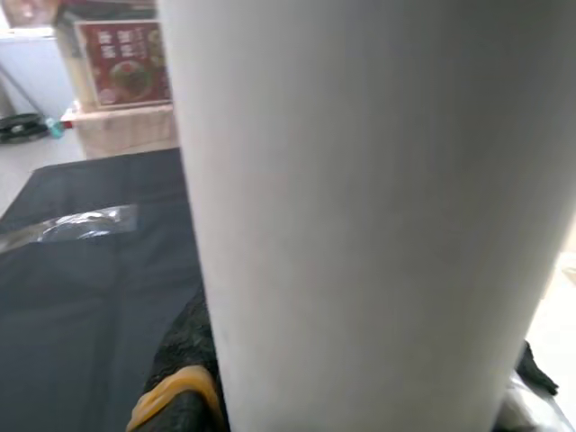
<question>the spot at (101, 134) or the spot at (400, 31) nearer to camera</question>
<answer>the spot at (400, 31)</answer>
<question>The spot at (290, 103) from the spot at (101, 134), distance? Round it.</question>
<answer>approx. 0.84 m</answer>
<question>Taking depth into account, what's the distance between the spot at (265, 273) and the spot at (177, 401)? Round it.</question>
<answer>approx. 0.03 m</answer>
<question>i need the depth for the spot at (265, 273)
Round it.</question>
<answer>approx. 0.05 m</answer>
